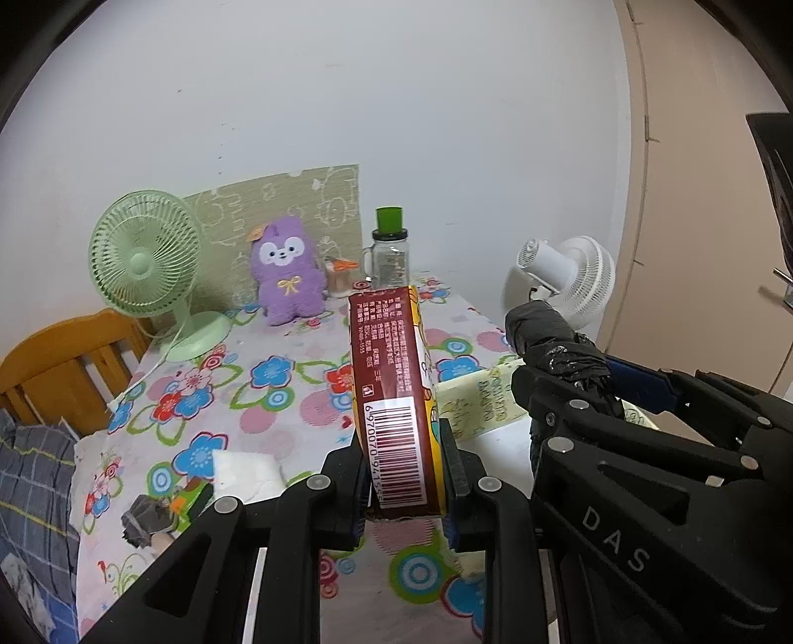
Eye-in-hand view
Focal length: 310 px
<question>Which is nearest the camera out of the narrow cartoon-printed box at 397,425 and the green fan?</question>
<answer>I'd say the narrow cartoon-printed box.</answer>
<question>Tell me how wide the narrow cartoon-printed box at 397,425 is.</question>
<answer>I'd put it at 2.3 cm.</answer>
